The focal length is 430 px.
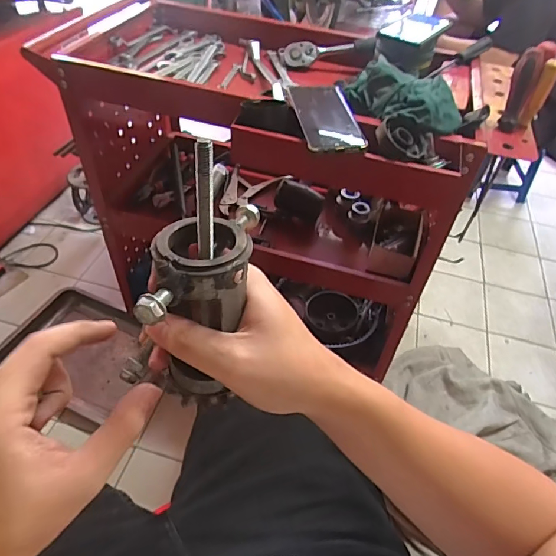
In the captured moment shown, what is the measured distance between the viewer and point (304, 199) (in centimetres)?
91.2

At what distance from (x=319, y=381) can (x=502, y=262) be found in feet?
4.272

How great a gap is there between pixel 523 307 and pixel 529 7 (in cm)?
75.6

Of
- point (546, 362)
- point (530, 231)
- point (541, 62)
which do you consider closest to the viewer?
point (541, 62)

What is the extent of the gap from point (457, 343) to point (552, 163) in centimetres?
85.2

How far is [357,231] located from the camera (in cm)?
93.9

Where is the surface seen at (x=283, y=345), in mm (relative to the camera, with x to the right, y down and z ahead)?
(3, 36, 232)

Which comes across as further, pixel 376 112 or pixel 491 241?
pixel 491 241

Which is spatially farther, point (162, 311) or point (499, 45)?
point (499, 45)

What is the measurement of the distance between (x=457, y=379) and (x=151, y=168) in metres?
0.877

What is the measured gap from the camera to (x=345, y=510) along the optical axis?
401 millimetres

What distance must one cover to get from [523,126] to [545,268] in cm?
89.1

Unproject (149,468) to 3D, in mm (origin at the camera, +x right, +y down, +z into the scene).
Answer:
(-281, 415, 948)

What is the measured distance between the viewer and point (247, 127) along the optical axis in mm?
579

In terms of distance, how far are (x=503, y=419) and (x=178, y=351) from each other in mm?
1017

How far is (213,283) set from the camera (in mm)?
207

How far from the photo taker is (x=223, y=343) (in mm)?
226

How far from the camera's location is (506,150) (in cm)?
58.4

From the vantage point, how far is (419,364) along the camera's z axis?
1095 millimetres

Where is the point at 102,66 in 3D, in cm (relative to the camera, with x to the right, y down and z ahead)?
(-27.6, -33.3, 68.5)

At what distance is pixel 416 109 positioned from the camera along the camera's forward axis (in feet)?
1.820

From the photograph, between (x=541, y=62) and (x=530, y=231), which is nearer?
(x=541, y=62)

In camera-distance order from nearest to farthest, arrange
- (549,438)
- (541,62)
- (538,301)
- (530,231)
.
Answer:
1. (541,62)
2. (549,438)
3. (538,301)
4. (530,231)
